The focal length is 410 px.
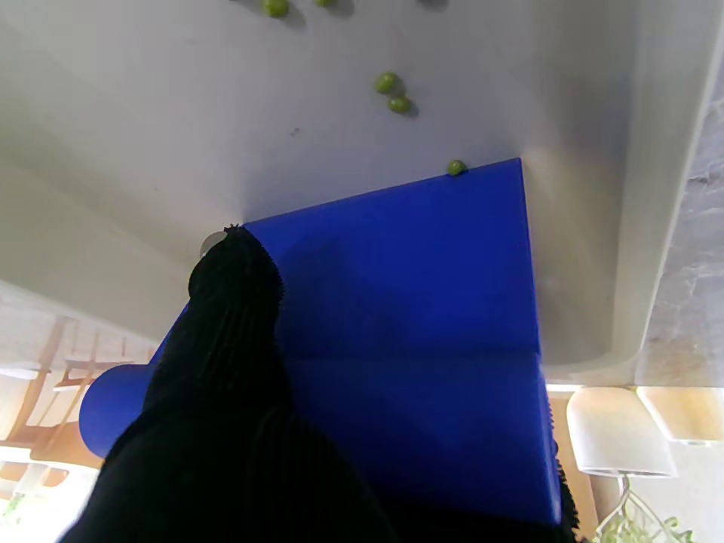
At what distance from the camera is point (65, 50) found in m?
0.11

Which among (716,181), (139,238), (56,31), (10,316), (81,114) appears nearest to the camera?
(56,31)

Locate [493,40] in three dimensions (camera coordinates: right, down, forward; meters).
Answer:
(0.031, -0.054, 0.100)

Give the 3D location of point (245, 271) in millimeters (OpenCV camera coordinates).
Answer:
(-26, 0, 89)

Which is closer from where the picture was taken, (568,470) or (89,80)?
(89,80)

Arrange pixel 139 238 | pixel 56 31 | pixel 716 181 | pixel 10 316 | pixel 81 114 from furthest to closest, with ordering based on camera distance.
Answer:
1. pixel 10 316
2. pixel 139 238
3. pixel 716 181
4. pixel 81 114
5. pixel 56 31

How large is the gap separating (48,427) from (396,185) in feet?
2.12

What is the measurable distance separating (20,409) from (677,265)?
793 millimetres

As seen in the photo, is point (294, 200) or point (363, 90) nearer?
point (363, 90)

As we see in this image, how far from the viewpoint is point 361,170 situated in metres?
0.14

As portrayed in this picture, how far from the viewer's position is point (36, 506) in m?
0.45

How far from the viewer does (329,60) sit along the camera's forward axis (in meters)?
0.11

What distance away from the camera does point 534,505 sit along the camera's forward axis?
0.06m

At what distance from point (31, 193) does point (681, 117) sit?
0.20 meters

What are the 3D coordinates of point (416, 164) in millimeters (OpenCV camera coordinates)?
(18, -35, 138)

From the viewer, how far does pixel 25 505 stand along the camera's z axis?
45.9cm

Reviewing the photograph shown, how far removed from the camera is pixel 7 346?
461 millimetres

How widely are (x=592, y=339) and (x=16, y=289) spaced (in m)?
0.24

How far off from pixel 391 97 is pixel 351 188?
0.134ft

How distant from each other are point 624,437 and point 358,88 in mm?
384

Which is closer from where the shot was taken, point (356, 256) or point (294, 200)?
point (356, 256)

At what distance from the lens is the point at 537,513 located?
0.06 m

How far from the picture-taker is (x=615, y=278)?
0.460 ft
